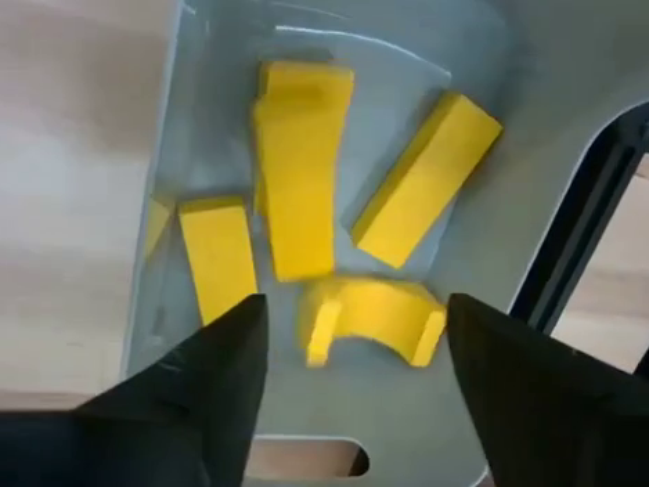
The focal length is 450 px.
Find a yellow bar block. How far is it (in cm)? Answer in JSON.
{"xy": [455, 137], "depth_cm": 18.8}
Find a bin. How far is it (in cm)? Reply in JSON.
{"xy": [556, 58], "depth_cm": 16.8}
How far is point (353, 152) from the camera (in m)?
0.197
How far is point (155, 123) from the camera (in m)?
0.173
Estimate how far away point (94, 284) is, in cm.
19.2
